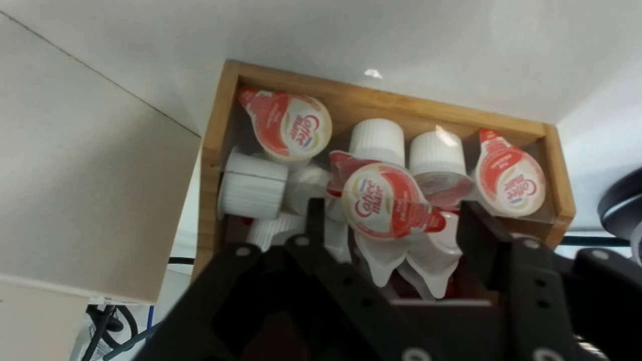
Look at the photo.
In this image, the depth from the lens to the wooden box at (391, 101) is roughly 175 mm.
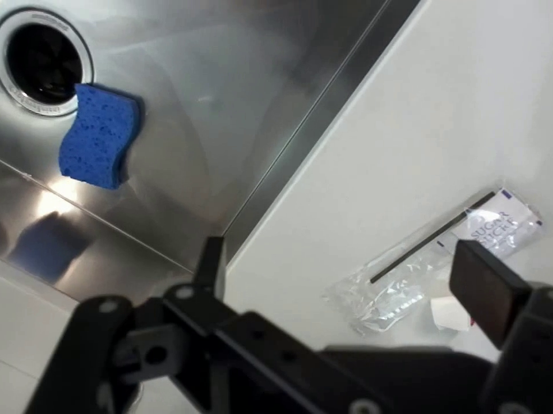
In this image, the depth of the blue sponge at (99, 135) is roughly 480 mm.
